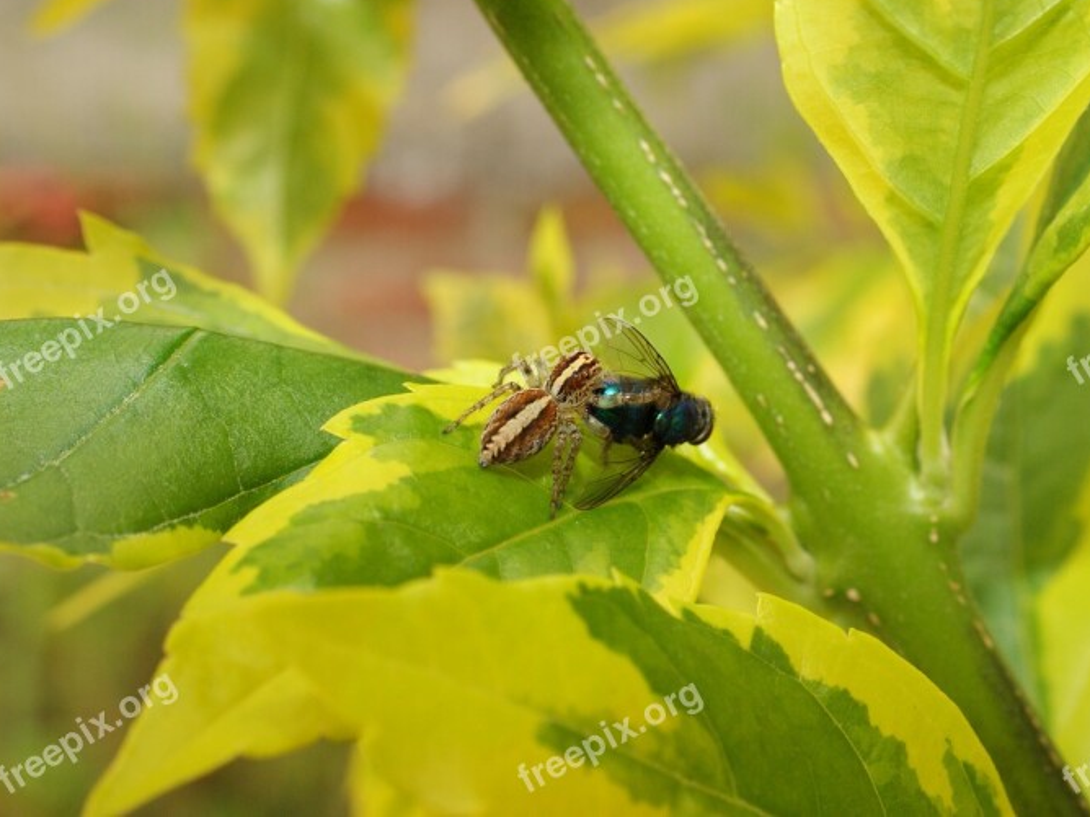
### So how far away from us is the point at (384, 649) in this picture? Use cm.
9.3

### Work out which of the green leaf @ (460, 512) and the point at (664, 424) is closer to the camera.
green leaf @ (460, 512)

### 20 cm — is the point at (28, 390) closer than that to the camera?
yes

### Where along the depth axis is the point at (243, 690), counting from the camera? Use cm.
9.6

